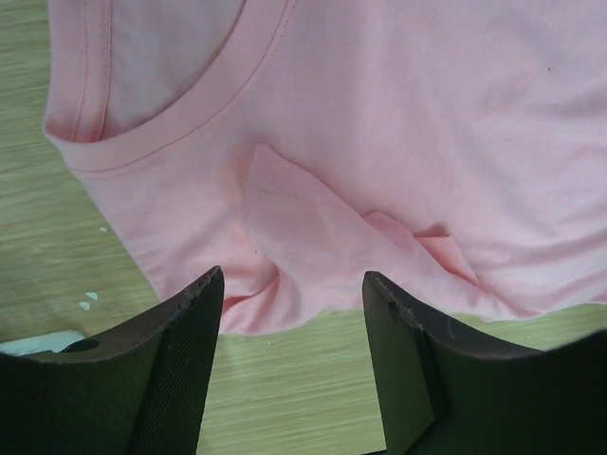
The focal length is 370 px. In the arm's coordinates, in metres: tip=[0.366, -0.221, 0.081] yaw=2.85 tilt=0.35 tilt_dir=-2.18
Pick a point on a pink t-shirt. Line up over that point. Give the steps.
Pink t-shirt: pixel (313, 144)
Where the gripper would land: (284, 207)
Gap right in the image: about 0.016 m
Gap up in the image: about 0.032 m
Image right, in the arm's axes = (cos(yaw), sin(yaw)) = (cos(2.85), sin(2.85)) = (-0.958, 0.287)
Image up, in the arm's axes = (-sin(yaw), cos(yaw)) = (-0.287, -0.958)
Move = gap right * image right + gap up * image up = 0.016 * (-0.958, 0.287) + 0.032 * (-0.287, -0.958) = (-0.025, -0.026) m
Goal = tip + move = (0.366, -0.221) + (-0.025, -0.026) = (0.341, -0.247) m
Length of the move = sqrt((-0.025)^2 + (-0.026)^2) = 0.036 m
Lined up before the move (within 0.02 m)? 0.036 >= 0.02, so no
